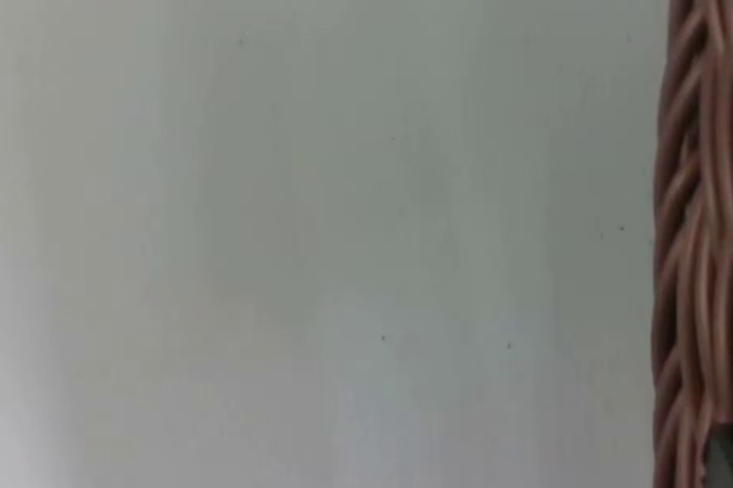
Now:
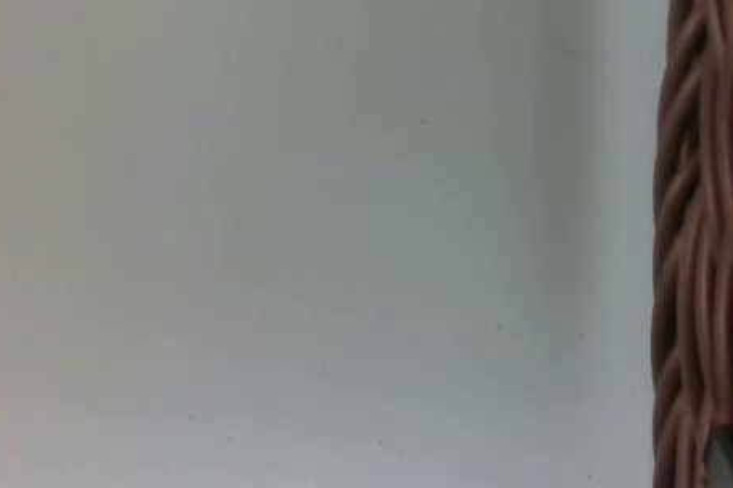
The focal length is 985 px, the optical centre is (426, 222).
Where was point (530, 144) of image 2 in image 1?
[406, 69]
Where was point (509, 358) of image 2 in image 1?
[401, 381]
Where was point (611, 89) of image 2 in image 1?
out of view
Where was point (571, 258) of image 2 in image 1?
[480, 232]
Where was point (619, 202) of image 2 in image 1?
[543, 151]
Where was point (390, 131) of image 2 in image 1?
[184, 49]
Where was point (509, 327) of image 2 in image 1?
[397, 336]
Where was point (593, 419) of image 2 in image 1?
[533, 461]
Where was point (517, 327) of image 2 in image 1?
[410, 336]
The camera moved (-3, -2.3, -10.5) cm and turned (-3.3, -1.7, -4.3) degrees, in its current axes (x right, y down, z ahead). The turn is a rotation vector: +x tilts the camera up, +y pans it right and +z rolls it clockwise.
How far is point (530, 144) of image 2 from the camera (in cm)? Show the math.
Match in image 1: (406, 69)
Lens distortion: small
Corrected for the turn = (406, 69) rotated by (3.3, 1.7, 4.3) degrees = (449, 10)
Parallax in y = 10 - 144 = -134 px
Pixels from centre = 10 - 222 = -212 px
Depth = (focal length * move down - pixels from centre * move ahead) / parallax = (985 * (-2.3) - (-212) * (-10.5)) / (-134) = (-2265.5 - 2226) / (-134) = -4491.5 / (-134) = 33.5 cm
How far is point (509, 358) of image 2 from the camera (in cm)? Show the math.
Match in image 1: (401, 381)
Lens distortion: small
Corrected for the turn = (401, 381) rotated by (3.3, 1.7, 4.3) degrees = (421, 322)
Parallax in x = 421 - 509 = -88 px
Pixels from centre = 421 - 426 = -5 px
Depth = (focal length * move right - pixels from centre * move ahead) / parallax = (985 * (-3) - (-5) * (-10.5)) / (-88) = (-2955 - 52.5) / (-88) = -3007.5 / (-88) = 34.2 cm
